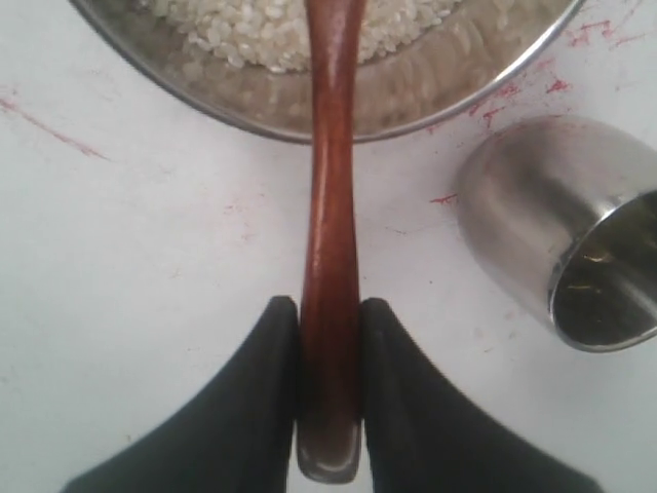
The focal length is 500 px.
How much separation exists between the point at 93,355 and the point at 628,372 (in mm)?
322

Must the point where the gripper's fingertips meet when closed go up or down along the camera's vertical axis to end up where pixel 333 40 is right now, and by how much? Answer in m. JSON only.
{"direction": "up", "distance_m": 0.070}

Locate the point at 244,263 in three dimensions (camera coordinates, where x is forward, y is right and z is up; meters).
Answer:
(0.225, -0.037, -0.018)

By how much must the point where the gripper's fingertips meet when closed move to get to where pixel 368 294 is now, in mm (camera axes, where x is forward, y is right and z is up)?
(127, 18, -1)

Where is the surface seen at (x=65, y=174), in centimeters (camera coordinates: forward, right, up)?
(19.1, -9.8, 1.8)

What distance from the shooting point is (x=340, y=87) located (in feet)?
0.334

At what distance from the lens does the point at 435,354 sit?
27.9 centimetres

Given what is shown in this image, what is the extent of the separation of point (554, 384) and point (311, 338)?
10.62 inches

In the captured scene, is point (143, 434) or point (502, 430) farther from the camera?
point (143, 434)

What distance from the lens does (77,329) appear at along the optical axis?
0.720 ft

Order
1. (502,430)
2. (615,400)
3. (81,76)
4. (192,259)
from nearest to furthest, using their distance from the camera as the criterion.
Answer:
(502,430) < (81,76) < (192,259) < (615,400)

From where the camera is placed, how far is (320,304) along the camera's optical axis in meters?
0.106

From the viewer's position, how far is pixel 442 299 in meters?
0.262

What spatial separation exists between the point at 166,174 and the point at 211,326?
3.01 inches

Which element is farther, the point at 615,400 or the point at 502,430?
the point at 615,400

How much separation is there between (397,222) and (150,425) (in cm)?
15.7

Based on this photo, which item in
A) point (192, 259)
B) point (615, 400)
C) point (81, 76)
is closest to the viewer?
point (81, 76)

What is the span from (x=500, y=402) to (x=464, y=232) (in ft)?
0.465

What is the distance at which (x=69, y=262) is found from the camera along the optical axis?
0.677 feet

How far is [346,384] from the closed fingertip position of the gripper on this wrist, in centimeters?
1.3

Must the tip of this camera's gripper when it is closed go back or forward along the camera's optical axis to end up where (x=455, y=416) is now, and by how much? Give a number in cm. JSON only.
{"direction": "back", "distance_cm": 4.2}

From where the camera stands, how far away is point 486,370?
0.297 meters

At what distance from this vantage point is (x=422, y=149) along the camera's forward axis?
0.219m

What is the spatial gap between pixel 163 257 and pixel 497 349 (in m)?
0.192

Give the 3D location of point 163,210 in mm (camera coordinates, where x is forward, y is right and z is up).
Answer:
(206, -66, 5)

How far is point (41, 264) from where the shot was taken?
20.4 centimetres

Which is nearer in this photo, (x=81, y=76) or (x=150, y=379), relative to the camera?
(x=81, y=76)
